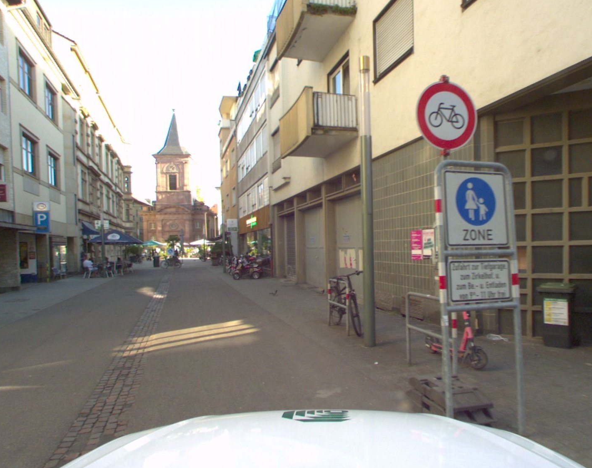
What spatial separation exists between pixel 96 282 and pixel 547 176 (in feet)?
70.5

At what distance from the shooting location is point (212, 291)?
15.8 m

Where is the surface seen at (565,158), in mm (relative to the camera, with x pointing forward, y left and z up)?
(6085, -4100, 1125)

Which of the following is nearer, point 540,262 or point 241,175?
point 540,262

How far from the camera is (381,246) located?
972cm

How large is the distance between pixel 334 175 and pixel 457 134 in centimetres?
904

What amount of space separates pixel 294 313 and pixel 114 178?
43755 mm

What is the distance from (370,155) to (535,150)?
103 inches

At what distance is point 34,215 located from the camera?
20101 millimetres

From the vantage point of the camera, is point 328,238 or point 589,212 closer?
point 589,212

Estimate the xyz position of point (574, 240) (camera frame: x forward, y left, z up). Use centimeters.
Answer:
(602, -425, -10)

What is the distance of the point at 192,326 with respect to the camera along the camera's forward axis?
27.9 ft

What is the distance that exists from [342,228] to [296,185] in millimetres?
3975

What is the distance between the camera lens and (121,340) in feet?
24.0

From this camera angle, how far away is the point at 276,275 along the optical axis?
68.6ft

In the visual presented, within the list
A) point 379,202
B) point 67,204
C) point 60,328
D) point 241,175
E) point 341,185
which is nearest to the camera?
point 60,328

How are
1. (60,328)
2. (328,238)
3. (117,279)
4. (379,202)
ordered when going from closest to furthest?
(60,328), (379,202), (328,238), (117,279)

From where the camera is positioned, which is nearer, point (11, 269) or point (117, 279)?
point (11, 269)

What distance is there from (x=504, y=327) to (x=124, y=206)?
180 feet

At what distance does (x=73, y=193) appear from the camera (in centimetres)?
2692

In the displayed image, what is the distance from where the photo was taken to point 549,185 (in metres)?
6.26

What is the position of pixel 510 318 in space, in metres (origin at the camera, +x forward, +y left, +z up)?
(6.45, -3.52, -1.36)

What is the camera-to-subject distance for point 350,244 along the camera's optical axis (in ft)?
41.6
